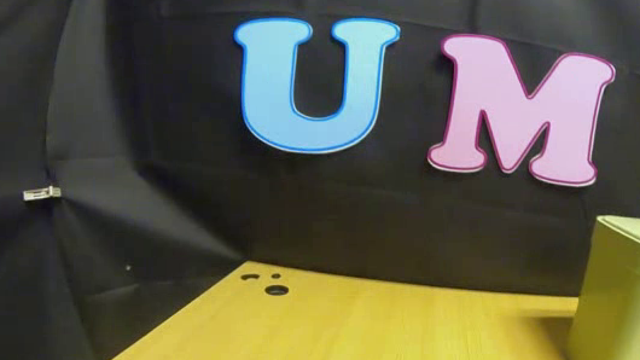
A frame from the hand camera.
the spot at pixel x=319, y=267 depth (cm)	89
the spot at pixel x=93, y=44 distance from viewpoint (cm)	80
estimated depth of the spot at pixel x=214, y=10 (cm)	78
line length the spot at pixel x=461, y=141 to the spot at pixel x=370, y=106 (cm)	20
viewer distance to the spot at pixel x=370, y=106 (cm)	75
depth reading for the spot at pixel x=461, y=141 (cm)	73
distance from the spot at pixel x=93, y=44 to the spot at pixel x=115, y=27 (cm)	7
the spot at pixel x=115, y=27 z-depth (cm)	82
